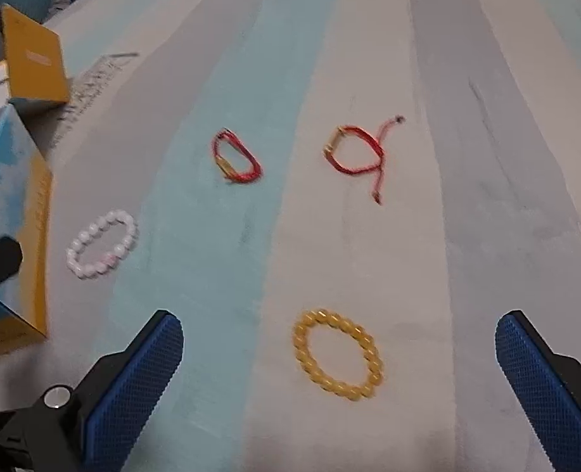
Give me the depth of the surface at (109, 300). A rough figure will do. About 32 cm
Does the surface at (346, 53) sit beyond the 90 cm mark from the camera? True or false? False
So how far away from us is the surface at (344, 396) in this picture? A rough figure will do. About 26 cm
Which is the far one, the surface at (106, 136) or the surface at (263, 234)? The surface at (106, 136)
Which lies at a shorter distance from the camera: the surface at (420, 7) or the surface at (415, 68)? The surface at (415, 68)
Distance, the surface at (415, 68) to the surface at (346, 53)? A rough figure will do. About 10 cm
